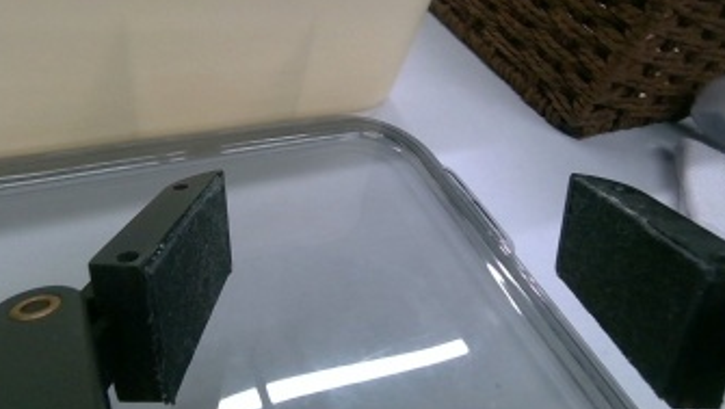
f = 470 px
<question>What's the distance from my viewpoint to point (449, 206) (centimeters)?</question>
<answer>Its depth is about 17.3cm.</answer>
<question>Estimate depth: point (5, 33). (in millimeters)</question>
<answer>Estimated at 110mm.</answer>
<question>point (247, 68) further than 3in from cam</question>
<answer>Yep</answer>
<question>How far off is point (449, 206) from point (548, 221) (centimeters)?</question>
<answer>~4.1cm</answer>
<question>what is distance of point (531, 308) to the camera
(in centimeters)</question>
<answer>Point (531, 308) sits about 15.1cm away.</answer>
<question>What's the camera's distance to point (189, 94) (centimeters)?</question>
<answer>It's 14.8cm away.</answer>
